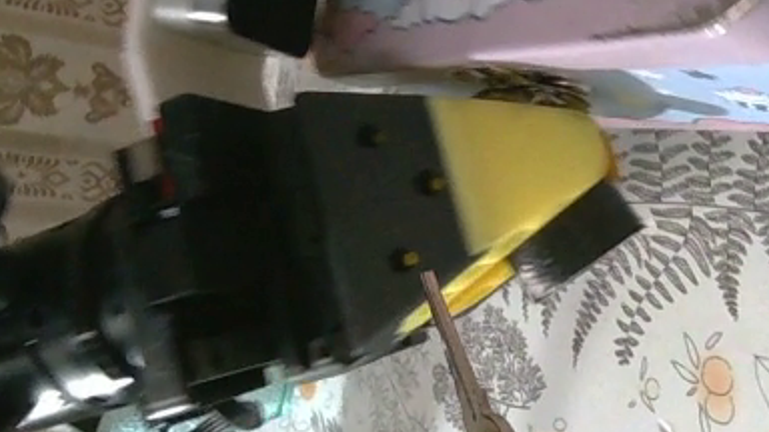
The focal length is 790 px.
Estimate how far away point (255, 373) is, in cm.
17.3
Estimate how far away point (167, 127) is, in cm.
16.8
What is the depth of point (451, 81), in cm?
17.9
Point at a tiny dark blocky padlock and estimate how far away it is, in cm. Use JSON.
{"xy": [579, 227], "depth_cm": 17.9}
